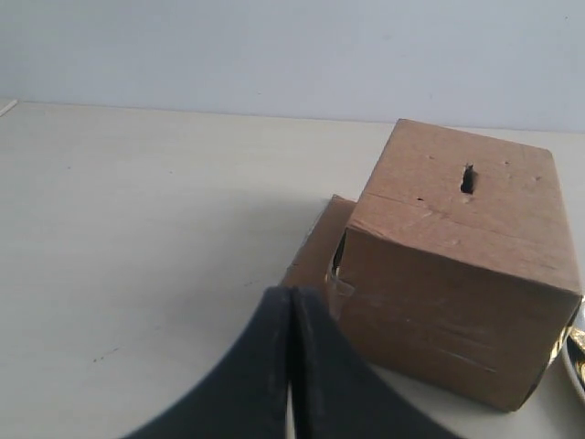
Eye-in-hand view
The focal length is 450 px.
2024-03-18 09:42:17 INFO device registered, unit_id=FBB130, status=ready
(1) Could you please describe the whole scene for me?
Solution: A brown box sits on the right side of a pale, flat surface, with a small dark mark or hole on its top. A dark, pointed shape that is probably part of the gripper rises from the bottom edge, and part of a dark rounded object shows at the right edge. The rest of the surface is mostly empty, with a plain light background behind it.
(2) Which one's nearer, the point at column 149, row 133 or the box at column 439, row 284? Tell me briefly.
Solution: Going with the box at column 439, row 284.
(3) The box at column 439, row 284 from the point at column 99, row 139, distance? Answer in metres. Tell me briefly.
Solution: roughly 0.465 metres
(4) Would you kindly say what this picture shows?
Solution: It shows a brown box on a light-coloured surface, with a dark pointed shape, likely part of the gripper, in the foreground.
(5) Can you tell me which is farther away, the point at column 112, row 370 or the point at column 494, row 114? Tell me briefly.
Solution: The point at column 494, row 114 is further away.
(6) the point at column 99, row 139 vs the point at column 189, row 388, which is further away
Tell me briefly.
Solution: Farther: the point at column 99, row 139
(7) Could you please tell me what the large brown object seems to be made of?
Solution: It seems to be made of cardboard.
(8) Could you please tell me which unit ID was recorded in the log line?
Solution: FBB130
